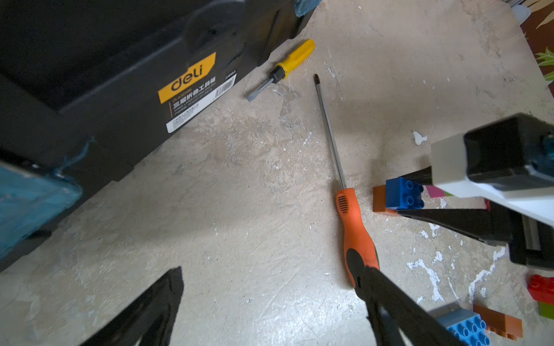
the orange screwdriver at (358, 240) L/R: right
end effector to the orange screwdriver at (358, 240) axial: 87 mm
